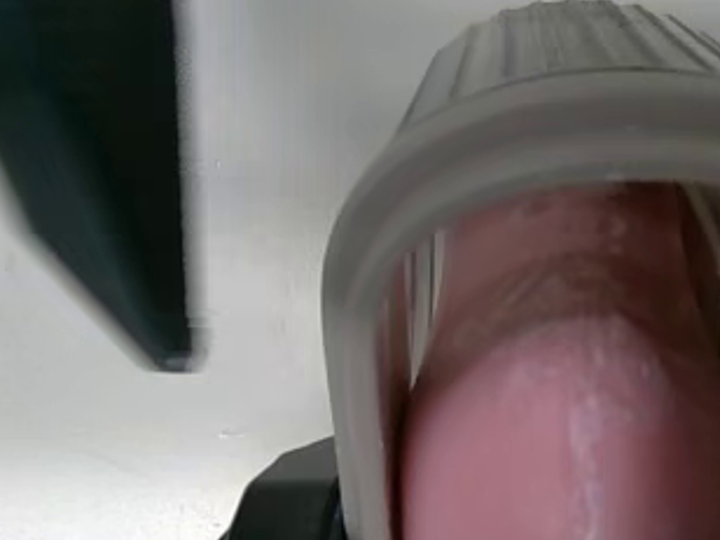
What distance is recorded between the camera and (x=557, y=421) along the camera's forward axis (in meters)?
0.054

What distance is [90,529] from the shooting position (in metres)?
0.153

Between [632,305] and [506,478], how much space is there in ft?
0.046

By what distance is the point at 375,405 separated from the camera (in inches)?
2.52

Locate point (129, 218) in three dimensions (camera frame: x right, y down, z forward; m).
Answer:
(-0.017, -0.004, 0.074)

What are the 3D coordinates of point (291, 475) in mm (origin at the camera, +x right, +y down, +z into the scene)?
(-6, 17, 74)

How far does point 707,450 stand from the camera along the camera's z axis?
53 millimetres

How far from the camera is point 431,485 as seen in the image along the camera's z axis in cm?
6.0

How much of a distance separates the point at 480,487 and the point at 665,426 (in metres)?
0.012

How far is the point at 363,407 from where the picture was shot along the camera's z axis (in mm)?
64

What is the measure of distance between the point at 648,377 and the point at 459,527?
16mm

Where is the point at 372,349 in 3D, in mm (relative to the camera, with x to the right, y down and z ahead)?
(1, 6, 64)

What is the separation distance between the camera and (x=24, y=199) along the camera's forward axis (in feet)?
0.235

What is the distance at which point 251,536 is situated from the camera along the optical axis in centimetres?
6.7

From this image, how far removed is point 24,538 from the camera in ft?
0.507
